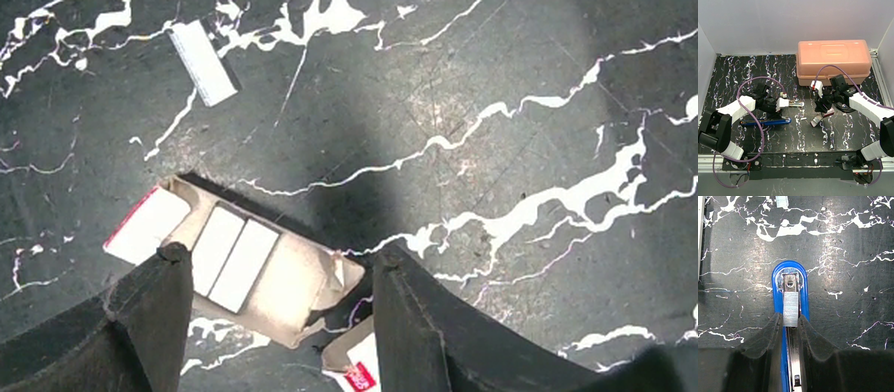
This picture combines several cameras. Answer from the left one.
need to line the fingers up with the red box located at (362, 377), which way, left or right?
Right.
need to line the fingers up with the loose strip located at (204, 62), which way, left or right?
Left.
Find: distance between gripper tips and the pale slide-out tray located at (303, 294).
The pale slide-out tray located at (303, 294) is 9.1 cm away.
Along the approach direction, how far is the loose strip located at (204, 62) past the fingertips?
10.5 cm.
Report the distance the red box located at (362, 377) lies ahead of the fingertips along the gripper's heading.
Something like 0.6 cm.
